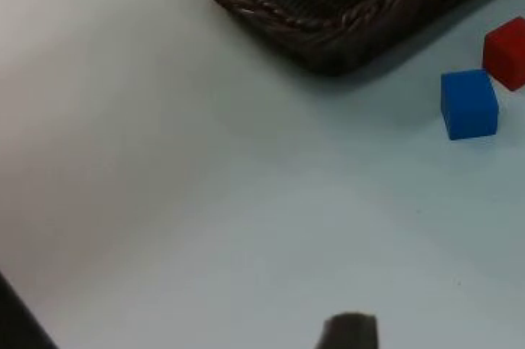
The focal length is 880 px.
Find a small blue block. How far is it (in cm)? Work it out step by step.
Position in the image: (469, 103)
Edge pixels: (465, 70), (473, 137)
Apparent span = √((473 - 465)² + (137 - 70)²) = 67 px
Physical span ≈ 4.0 cm
Depth = focal length × physical span / apparent span = 880 × 4.0 / 67 = 52.5 cm
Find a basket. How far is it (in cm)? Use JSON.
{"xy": [325, 36], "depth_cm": 49.3}
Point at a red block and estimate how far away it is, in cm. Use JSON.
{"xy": [518, 51], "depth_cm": 53.5}
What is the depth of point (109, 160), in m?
0.517
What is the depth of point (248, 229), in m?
0.483
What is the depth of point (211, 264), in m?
0.468
